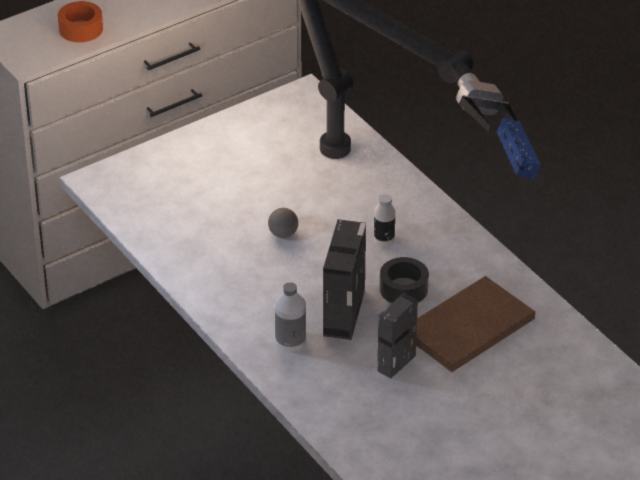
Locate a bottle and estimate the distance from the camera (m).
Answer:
(290, 319), 5.045 m

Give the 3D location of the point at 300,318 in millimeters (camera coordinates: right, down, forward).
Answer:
(-42, 171, 5054)

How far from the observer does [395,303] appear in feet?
16.332

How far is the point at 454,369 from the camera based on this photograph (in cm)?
506.0

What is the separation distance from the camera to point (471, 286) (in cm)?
523.3

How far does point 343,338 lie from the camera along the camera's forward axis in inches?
202.26

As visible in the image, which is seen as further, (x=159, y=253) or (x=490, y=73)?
(x=490, y=73)

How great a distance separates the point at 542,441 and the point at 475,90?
85.6 centimetres

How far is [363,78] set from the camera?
22.985ft

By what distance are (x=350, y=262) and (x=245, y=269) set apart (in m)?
0.373

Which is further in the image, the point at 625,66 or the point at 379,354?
the point at 625,66

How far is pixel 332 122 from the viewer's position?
555.5 centimetres

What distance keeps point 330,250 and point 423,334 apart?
0.928 ft

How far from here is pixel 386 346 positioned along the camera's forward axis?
499.3 centimetres

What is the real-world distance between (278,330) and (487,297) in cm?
48.6

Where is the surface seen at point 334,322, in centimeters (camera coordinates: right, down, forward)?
(3.2, 18.1, 511.1)

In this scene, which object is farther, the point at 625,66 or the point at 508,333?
the point at 625,66

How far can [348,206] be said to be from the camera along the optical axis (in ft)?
17.978
